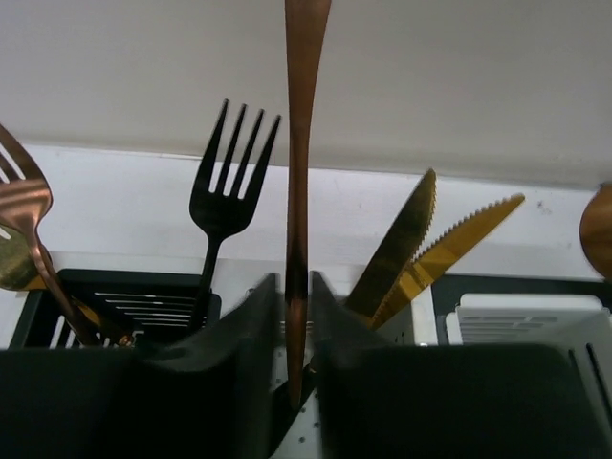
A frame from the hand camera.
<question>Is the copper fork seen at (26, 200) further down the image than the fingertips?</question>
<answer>no</answer>
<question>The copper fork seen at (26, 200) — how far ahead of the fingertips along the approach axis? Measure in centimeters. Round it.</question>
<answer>3 centimeters</answer>
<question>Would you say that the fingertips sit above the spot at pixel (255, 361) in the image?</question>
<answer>yes</answer>
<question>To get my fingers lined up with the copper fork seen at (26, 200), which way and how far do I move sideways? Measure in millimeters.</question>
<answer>left 110 millimeters</answer>
